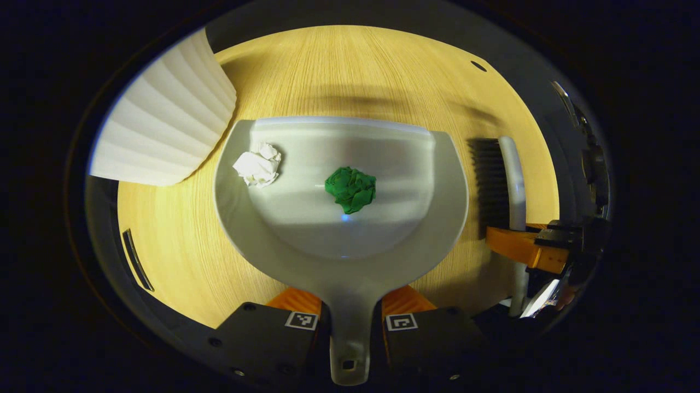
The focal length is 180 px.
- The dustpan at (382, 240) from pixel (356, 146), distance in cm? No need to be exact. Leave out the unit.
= 10
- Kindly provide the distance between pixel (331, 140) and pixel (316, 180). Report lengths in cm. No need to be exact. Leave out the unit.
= 4
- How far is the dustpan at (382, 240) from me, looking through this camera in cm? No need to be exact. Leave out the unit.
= 14
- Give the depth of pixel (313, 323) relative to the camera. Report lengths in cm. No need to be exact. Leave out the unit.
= 6
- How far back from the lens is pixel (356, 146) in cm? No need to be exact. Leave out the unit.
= 15
